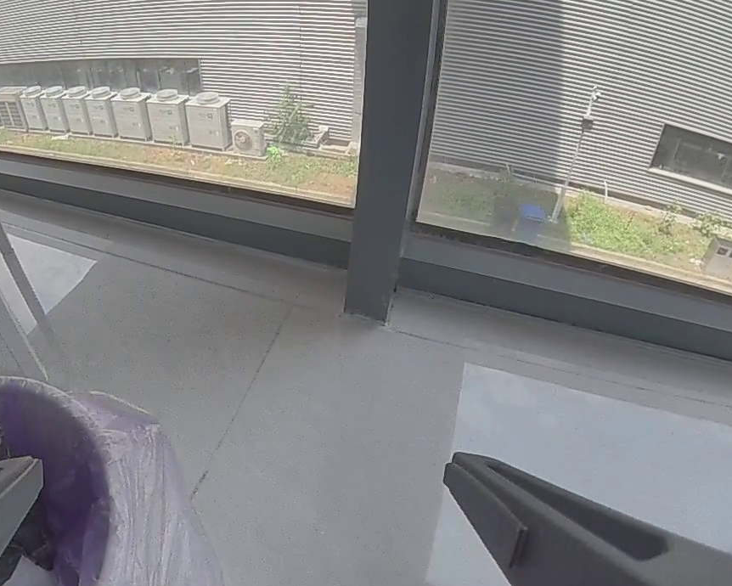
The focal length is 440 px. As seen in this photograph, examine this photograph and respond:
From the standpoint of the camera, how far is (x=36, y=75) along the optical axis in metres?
0.653

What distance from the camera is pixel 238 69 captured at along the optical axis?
0.601 m

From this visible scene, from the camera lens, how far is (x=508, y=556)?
0.263 feet

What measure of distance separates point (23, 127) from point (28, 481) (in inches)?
41.79

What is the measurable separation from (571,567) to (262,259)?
70.0cm

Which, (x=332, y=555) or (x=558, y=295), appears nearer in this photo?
(x=332, y=555)

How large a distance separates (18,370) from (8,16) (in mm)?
701

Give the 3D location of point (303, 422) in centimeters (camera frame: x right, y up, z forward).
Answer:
(-7.0, -15.6, 52.4)

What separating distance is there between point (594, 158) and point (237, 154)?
0.554 m

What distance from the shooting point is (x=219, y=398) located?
0.528 metres

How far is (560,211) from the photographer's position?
0.654 meters

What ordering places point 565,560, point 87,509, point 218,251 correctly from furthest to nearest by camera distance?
1. point 218,251
2. point 87,509
3. point 565,560

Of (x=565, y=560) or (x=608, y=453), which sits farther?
(x=608, y=453)

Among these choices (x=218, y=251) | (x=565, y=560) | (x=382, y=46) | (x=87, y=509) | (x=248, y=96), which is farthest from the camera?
(x=218, y=251)

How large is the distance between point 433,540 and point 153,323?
467 millimetres

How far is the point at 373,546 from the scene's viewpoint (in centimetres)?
43.1

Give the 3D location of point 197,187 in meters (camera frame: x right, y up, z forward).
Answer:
(-0.309, 0.197, 0.763)

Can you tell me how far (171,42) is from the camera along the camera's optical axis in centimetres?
58.4

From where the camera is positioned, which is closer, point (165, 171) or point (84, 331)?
point (84, 331)

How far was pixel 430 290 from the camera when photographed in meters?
0.696

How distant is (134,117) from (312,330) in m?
0.511

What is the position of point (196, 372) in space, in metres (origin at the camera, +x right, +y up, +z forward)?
(-0.219, -0.109, 0.550)

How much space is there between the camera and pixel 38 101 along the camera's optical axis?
0.695m
